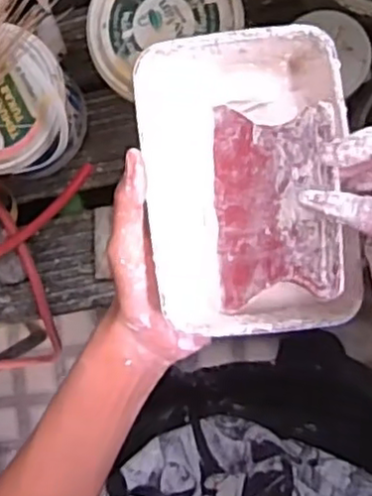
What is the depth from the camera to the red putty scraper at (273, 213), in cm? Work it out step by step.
Opposite edges: (230, 107), (234, 313)
True span parallel to the image plane ≈ 11.3 cm
Span in pixels = √((234 − 230)² + (313 − 107)²) = 206 px
Focal length ≈ 690 px
Distance from the camera = focal length × true span / span in pixels = 690 × 11.3 / 206 = 37.8 cm
